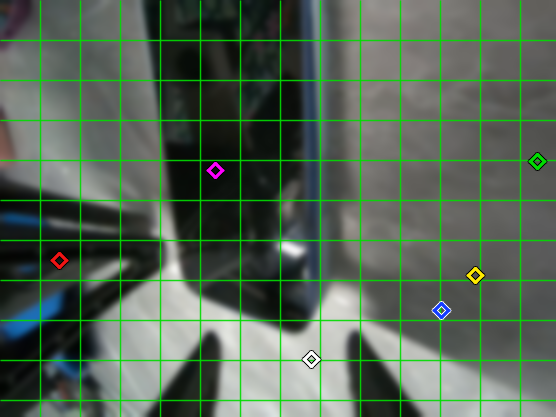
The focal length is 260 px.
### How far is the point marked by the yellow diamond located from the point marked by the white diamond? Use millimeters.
82

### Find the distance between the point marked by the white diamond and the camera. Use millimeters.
129

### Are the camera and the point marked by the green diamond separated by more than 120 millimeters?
No.

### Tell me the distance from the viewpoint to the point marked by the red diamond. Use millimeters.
96

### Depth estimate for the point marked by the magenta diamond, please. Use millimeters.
98

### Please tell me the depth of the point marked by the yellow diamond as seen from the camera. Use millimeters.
83

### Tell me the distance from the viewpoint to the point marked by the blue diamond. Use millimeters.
91

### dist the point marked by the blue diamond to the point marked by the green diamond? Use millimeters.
52

